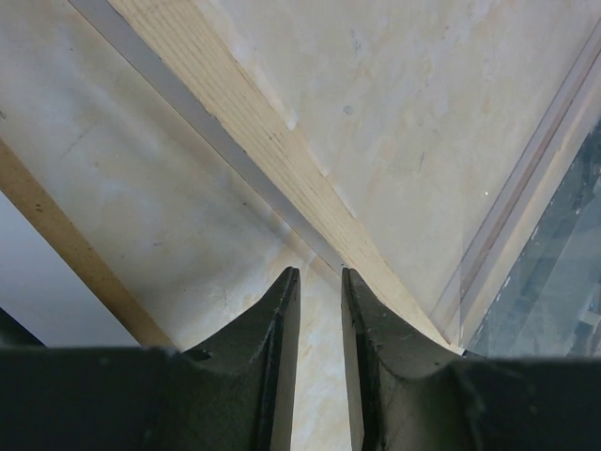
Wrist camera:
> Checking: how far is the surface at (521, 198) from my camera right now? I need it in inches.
12.5 in
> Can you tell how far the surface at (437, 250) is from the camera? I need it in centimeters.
26.3 cm
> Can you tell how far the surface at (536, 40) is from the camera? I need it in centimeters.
27.2 cm
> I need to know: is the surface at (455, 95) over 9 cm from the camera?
yes
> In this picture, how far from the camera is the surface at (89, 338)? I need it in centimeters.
11.8 cm
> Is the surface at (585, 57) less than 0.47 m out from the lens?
yes
